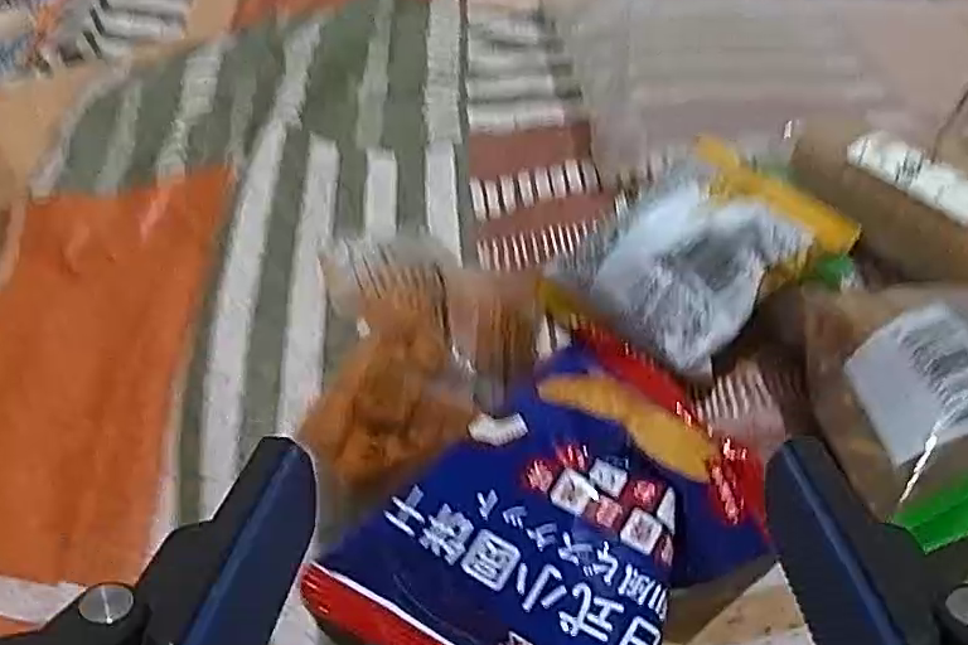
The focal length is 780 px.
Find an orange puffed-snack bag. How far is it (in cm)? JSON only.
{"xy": [392, 368], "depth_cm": 18.7}
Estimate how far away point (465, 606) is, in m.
0.15
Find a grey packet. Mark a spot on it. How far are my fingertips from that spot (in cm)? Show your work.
Where the fingertips would meet: at (544, 451), depth ≈ 13.1 cm
Grey packet: at (682, 267), depth ≈ 21.6 cm
Forward = object depth - fingertip depth = 21.6 - 13.1 = 8.5 cm
Right of the fingertips ≈ 3.9 cm
Down from the fingertips ≈ -3.0 cm
Distance = √(forward² + right² + down²) = √(8.5² + 3.9² + (-3.0)²) = 9.8 cm
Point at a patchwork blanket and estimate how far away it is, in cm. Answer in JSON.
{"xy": [64, 318], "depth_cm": 25.8}
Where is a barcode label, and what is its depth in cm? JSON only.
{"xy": [947, 393], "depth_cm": 15.5}
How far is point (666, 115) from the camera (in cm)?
27.6
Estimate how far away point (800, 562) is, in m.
0.09
